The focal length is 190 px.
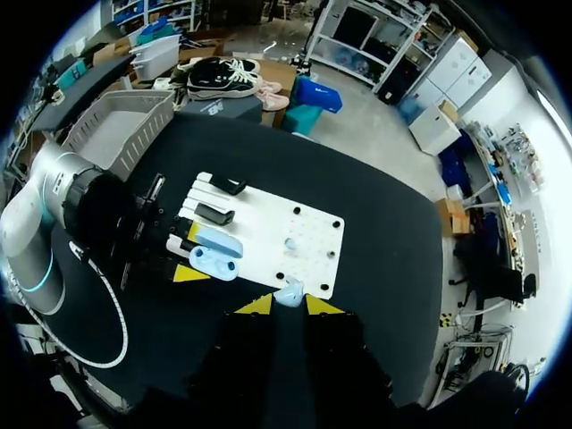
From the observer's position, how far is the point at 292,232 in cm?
33.0

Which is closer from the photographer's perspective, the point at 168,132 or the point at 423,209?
the point at 168,132

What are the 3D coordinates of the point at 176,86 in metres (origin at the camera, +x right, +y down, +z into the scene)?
(-0.481, -0.587, 0.528)

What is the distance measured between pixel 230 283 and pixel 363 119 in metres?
2.211

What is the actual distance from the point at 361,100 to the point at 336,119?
0.827 meters

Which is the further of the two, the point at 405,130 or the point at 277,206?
the point at 405,130

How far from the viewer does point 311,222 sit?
345mm

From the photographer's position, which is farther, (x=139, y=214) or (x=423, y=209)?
(x=423, y=209)

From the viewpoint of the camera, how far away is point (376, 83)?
82.21 inches

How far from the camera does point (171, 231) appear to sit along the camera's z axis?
16.2 centimetres

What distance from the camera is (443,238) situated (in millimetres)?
1513

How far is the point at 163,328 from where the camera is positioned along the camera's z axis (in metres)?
0.228

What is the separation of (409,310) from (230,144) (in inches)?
22.07

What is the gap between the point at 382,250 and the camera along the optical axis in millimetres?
376

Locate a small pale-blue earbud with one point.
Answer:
(290, 293)

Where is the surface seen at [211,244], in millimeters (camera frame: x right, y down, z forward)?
(-72, 18, 161)

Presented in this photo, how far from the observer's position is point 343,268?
0.340 meters

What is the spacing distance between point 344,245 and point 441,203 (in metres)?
1.946
